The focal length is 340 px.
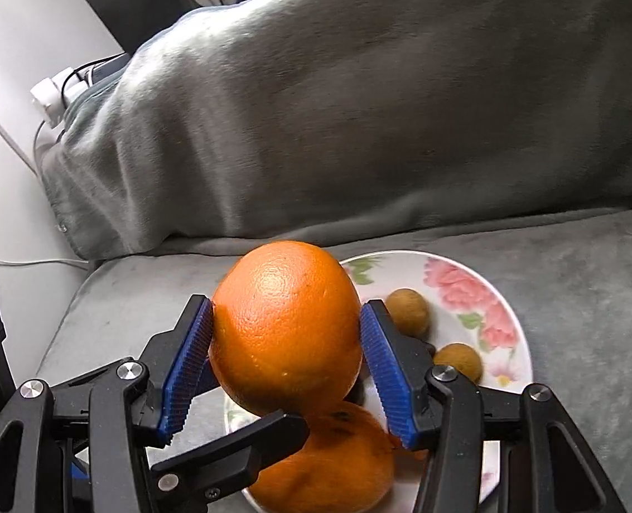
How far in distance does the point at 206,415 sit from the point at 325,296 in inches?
7.19

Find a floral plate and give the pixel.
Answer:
[498,290]

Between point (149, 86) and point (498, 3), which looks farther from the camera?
point (149, 86)

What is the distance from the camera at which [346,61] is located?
0.165m

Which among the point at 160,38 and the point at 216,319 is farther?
the point at 160,38

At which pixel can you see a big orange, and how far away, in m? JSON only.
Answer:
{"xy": [325, 474], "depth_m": 0.120}

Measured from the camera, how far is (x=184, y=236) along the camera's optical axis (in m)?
0.392

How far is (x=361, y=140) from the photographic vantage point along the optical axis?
0.206 metres

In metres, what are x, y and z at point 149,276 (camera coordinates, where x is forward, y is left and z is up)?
(0.398, 0.209, -0.030)

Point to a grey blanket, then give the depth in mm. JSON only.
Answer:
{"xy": [392, 62], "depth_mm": 159}

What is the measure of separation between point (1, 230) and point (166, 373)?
52.8cm

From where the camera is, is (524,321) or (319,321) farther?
(524,321)

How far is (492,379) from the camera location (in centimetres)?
15.1

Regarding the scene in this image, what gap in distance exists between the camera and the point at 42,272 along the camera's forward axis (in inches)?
16.77

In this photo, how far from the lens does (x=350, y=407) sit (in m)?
0.151

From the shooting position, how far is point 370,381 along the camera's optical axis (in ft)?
0.658

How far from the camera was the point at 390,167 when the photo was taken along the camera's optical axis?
0.728ft

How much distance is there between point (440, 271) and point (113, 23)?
844mm

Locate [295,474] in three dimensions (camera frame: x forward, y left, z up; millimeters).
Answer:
(120, 6, -90)

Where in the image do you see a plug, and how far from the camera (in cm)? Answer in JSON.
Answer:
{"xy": [51, 95], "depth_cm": 27.2}

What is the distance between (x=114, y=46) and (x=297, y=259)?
2.229 ft
